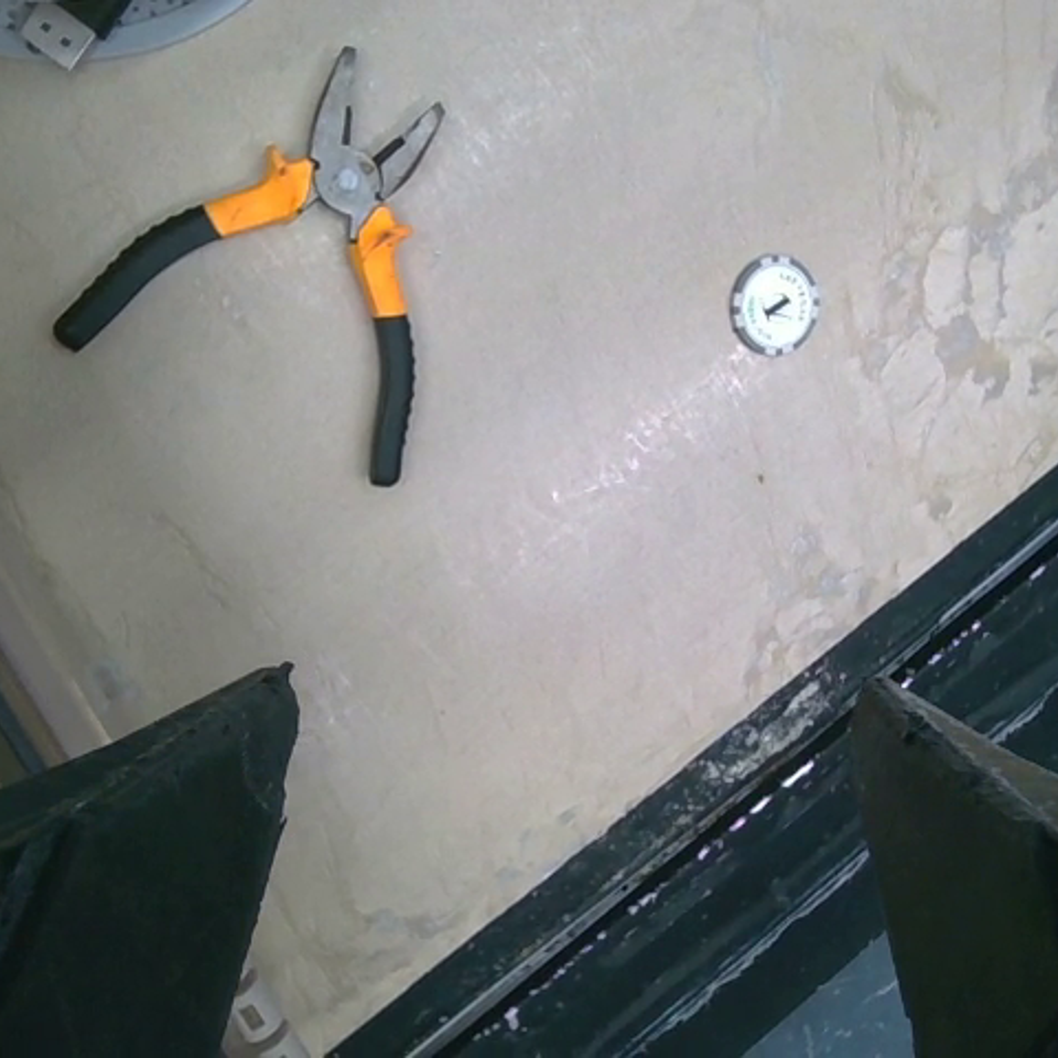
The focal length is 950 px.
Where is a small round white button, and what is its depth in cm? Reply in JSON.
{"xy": [774, 305], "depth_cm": 38.8}
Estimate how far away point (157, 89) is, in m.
0.295
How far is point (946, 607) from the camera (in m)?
0.462
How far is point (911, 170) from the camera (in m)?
0.401
